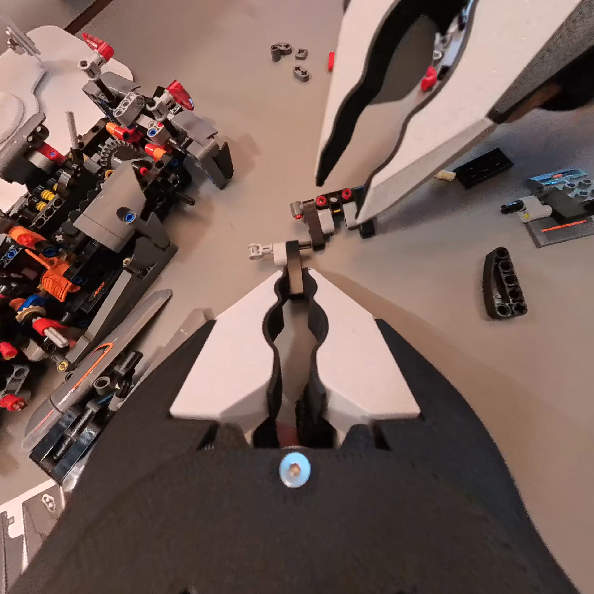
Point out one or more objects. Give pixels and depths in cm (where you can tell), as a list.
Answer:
- black beam (295, 276): 14.4 cm
- black curved panel (504, 282): 13.5 cm
- red pin (331, 61)
- white connector (268, 251): 15.3 cm
- black plate (482, 167): 15.9 cm

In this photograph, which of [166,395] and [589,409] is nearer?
[166,395]

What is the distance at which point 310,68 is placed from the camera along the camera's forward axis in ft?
0.67

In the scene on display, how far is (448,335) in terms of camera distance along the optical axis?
140 millimetres

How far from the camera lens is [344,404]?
0.07m

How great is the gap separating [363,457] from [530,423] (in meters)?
0.13

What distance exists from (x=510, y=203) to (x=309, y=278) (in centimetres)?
13.4

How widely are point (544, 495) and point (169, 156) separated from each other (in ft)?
0.91

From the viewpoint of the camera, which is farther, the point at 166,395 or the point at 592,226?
the point at 592,226

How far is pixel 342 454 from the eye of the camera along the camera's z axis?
52mm

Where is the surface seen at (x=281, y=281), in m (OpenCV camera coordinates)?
(-0.008, -0.008, 0.119)

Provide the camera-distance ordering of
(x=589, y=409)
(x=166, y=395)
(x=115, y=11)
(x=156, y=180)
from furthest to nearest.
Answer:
(x=115, y=11), (x=156, y=180), (x=589, y=409), (x=166, y=395)

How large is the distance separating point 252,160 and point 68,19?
288 millimetres

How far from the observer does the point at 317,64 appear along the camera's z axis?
20.3cm

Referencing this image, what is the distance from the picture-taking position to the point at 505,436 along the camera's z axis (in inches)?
4.93

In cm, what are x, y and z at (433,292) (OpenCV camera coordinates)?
(8.1, -0.2, 14.7)

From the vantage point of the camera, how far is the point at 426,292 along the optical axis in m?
0.15

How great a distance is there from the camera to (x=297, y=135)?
0.617 feet
